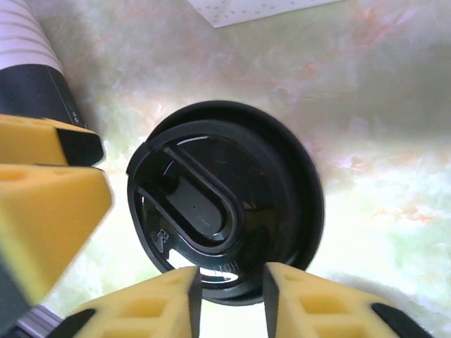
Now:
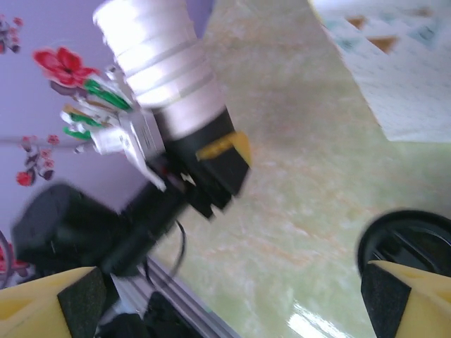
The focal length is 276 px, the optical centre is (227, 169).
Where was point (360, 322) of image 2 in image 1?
hidden
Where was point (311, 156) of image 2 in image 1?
[131, 77]
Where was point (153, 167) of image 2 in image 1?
out of view
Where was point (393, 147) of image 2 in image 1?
[223, 36]
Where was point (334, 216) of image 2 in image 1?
hidden
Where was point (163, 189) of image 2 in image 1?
out of view
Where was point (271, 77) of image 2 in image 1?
out of view
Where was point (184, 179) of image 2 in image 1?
out of view
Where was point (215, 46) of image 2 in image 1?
out of view
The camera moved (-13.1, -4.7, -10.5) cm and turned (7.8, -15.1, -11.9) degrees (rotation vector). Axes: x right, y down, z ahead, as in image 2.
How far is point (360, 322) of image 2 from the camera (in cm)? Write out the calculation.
Same point in image 1: hidden, so can't triangulate
Estimated depth ≈ 33.0 cm
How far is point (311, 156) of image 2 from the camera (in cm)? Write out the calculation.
Same point in image 1: (131, 77)
Lens distortion: small
With the camera's turn undone = (131, 77) rotated by (-7.8, 15.1, 11.9) degrees = (224, 111)
Shift in x = 224 − 311 = -87 px
Pixels from centre = 224 − 227 = -3 px
Depth = (focal length × move right − pixels from centre × move ahead) / shift = (276 × (-13.1) − (-3) × (-10.5)) / (-87) = (-3615.6 − 31.5) / (-87) = -3647.1 / (-87) = 41.9 cm
